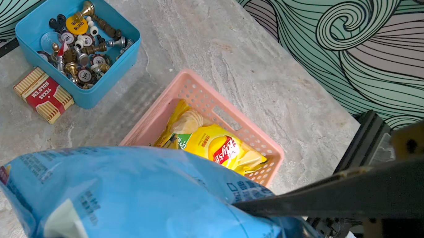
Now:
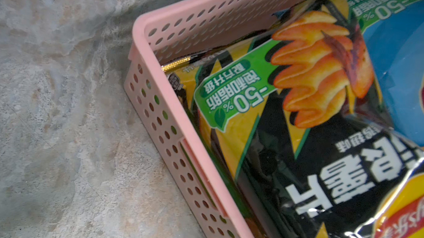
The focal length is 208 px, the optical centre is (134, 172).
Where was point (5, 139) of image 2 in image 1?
out of view
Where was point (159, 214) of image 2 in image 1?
out of view
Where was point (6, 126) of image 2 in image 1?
out of view
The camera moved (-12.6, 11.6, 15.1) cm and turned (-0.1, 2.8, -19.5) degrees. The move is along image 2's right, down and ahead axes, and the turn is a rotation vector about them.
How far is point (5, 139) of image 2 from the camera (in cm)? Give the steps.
Match in image 1: out of view, so can't triangulate
Depth ≈ 19.6 cm
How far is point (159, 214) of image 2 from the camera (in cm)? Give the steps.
Match in image 1: out of view, so can't triangulate
Depth ≈ 23.1 cm
